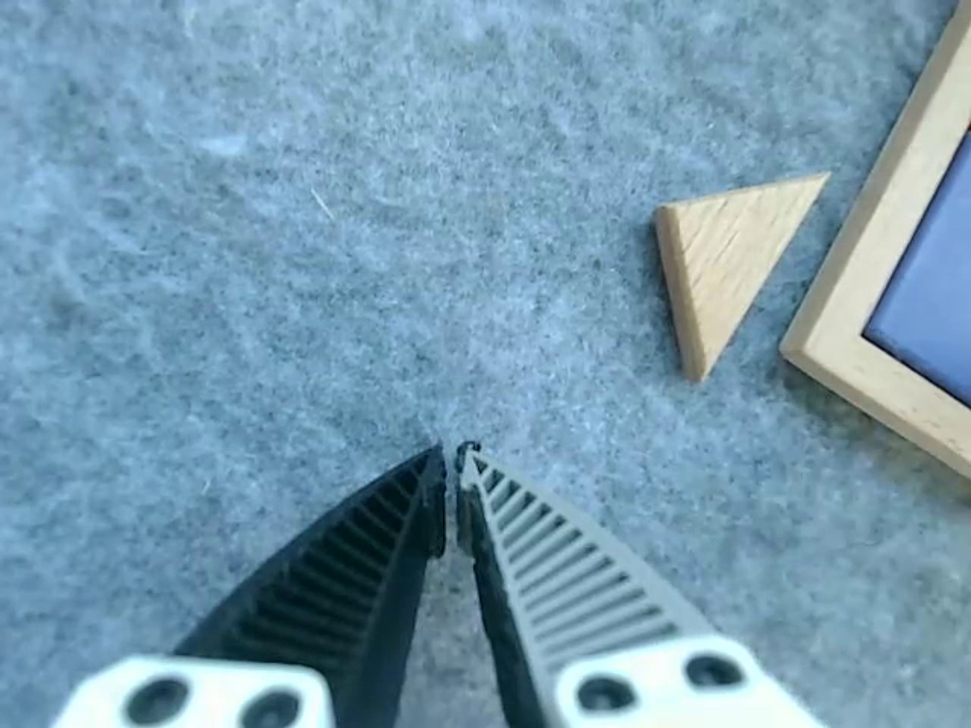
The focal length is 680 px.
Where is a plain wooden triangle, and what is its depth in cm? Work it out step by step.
Pixel: (729, 258)
Edge pixels: (656, 213), (764, 280)
Apparent size = √((764 - 656)² + (280 - 213)²) = 127 px
Actual size ≈ 2.4 cm
Depth = focal length × actual size / apparent size = 680 × 2.4 / 127 = 12.9 cm
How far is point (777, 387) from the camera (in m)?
0.140
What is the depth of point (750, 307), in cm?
13.9
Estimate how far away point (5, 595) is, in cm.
11.6
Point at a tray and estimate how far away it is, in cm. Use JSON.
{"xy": [879, 325], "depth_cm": 13.3}
